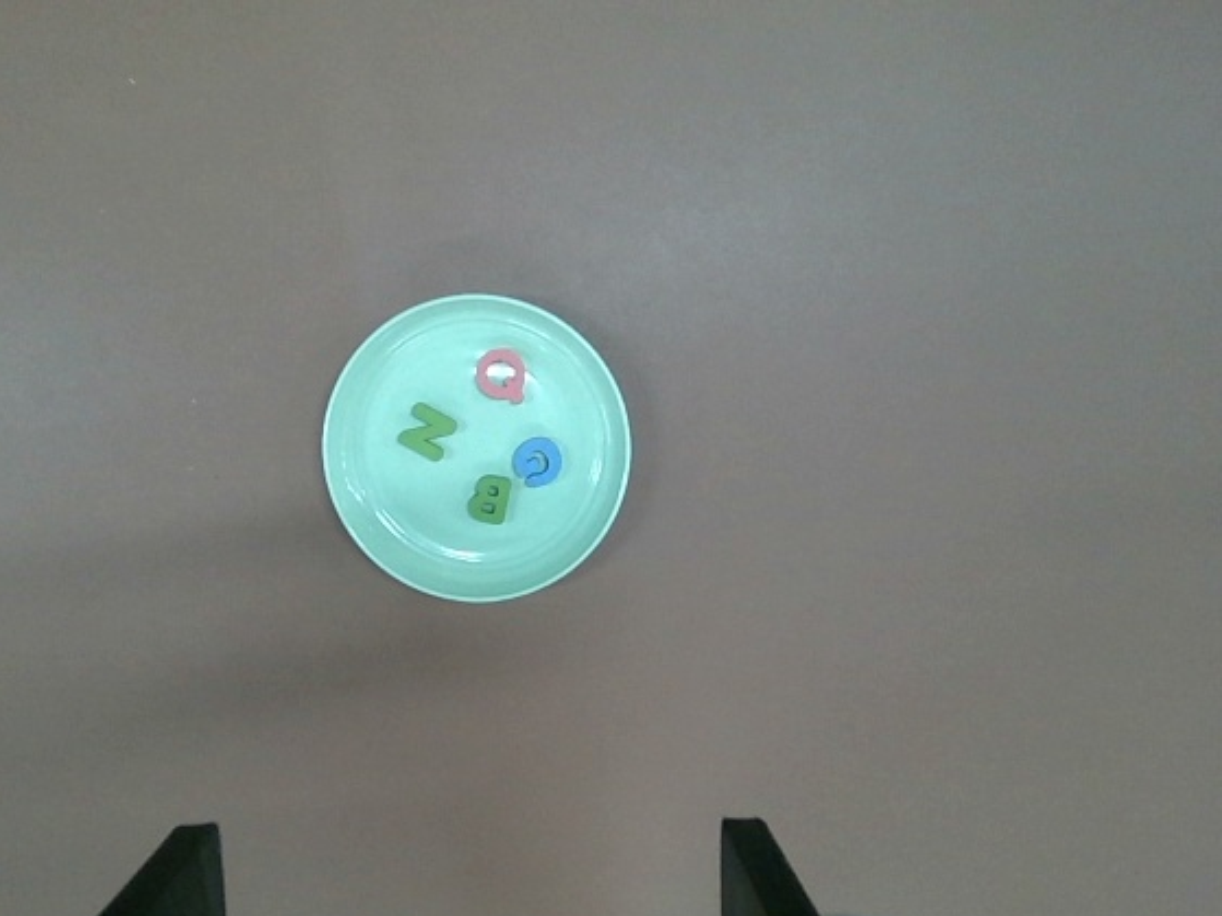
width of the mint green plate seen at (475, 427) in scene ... 20 centimeters
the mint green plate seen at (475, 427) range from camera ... 56 centimeters
